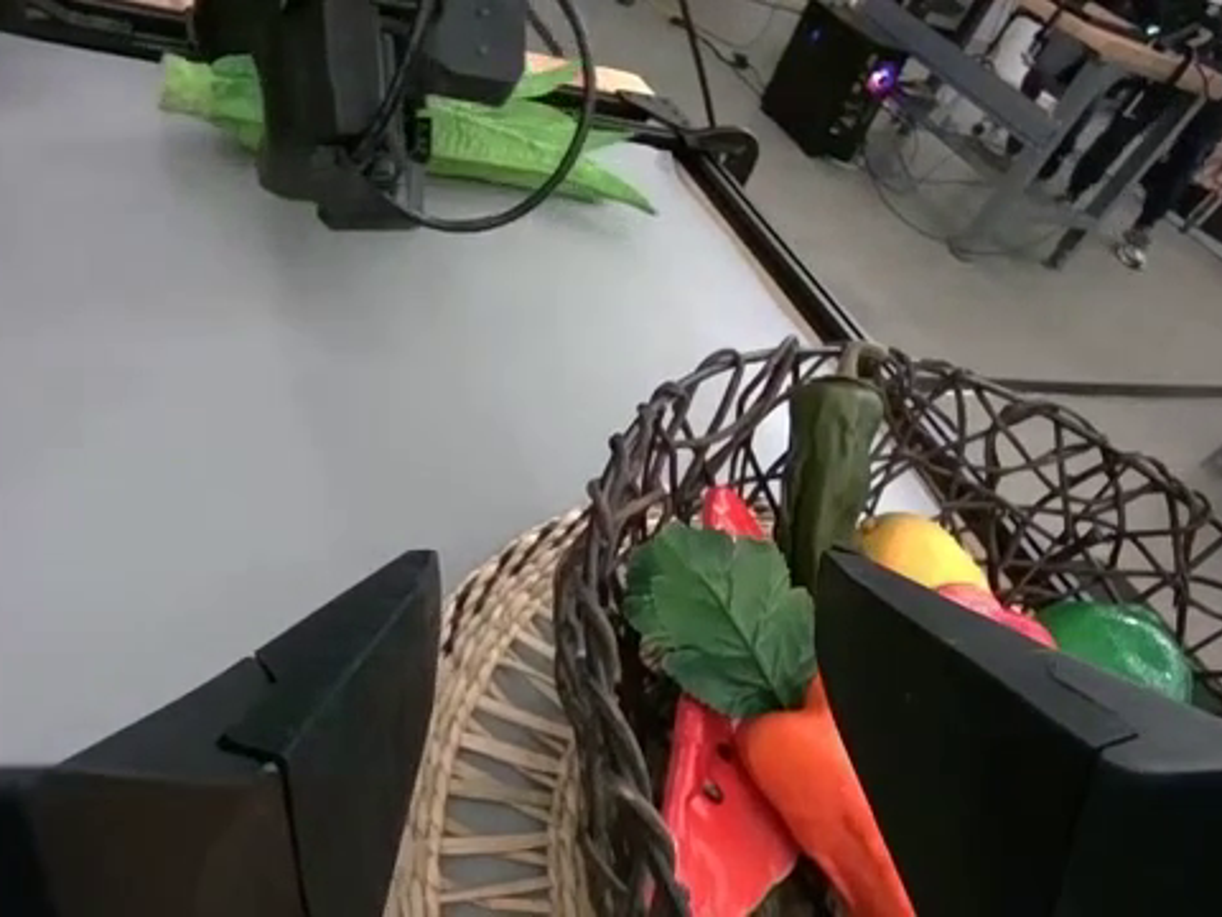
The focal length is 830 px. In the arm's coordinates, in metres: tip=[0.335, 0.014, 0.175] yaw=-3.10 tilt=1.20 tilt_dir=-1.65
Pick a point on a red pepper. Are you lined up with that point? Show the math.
Red pepper: pixel (734, 844)
Spot straight below the gripper: below the picture
Offset right in the picture: about 0.072 m
Offset up in the picture: about 0.024 m
Picture right, in the arm's axes = (cos(yaw), sin(yaw)) = (cos(-3.10), sin(-3.10)) = (-0.999, -0.042)
Picture up, in the arm's axes = (-sin(yaw), cos(yaw)) = (0.042, -0.999)
Move = offset right * picture right + offset up * picture up = 0.072 * (-0.999, -0.042) + 0.024 * (0.042, -0.999) = (-0.071, -0.027) m
New position = tip + move = (0.335, 0.014) + (-0.071, -0.027) = (0.264, -0.013) m
Distance to move = sqrt((-0.071)^2 + (-0.027)^2) = 0.076 m
Lined up (within 0.02 m)? 0.076 >= 0.02, so no
